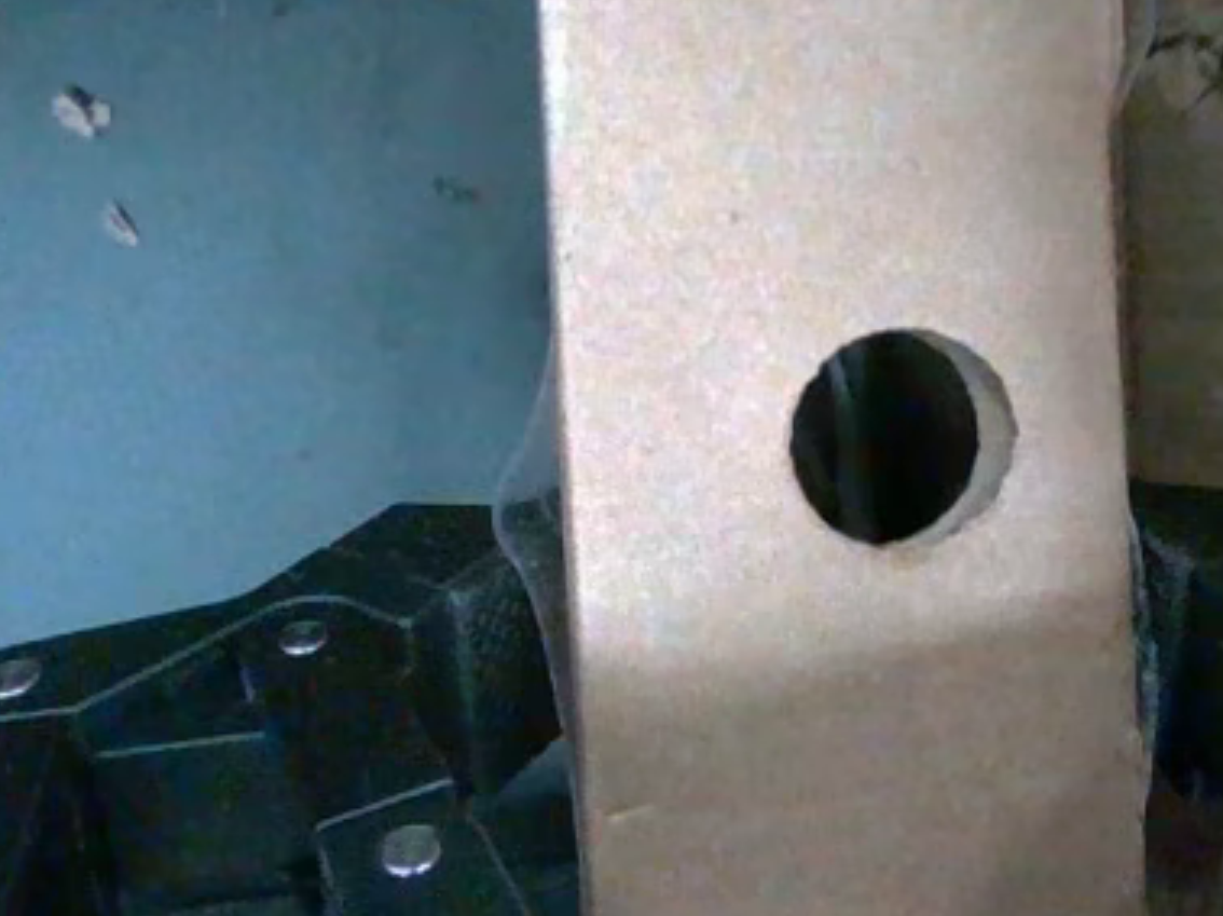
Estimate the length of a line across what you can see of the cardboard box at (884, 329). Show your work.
True span ≈ 4.9 cm
Edge pixels: (557, 343), (1114, 320)
Span in the image = √((1114 − 557)² + (343 − 320)²) = 557 px
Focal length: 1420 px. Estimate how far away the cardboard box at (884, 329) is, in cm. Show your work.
Distance = focal length × true span / span in the image = 1420 × 4.9 / 557 = 12.5 cm
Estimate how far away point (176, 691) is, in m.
0.109
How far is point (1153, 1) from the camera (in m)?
0.157
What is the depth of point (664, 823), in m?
0.121
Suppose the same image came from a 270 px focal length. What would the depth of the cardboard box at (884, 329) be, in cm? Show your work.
Distance = focal length × true span / span in the image = 270 × 4.9 / 557 = 2.4 cm
